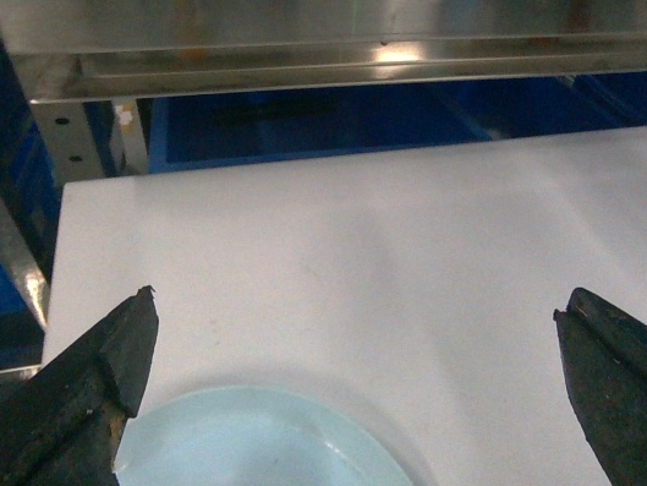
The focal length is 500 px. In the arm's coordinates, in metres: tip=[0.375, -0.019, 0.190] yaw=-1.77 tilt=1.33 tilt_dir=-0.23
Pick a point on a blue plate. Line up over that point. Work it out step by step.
Blue plate: at (267, 443)
Where the gripper would land: below the picture
Offset right in the picture: about -0.019 m
Offset up in the picture: about 0.035 m
Picture right, in the arm's axes = (cos(yaw), sin(yaw)) = (cos(-1.77), sin(-1.77)) = (-0.198, -0.980)
Picture up, in the arm's axes = (-sin(yaw), cos(yaw)) = (0.980, -0.198)
Move = offset right * picture right + offset up * picture up = -0.019 * (-0.198, -0.980) + 0.035 * (0.980, -0.198) = (0.038, 0.012) m
New position = tip + move = (0.375, -0.019) + (0.038, 0.012) = (0.413, -0.007) m
Length of the move = sqrt(0.038^2 + 0.012^2) = 0.040 m
Lined up before moving (within 0.02 m)? 0.040 >= 0.02, so no
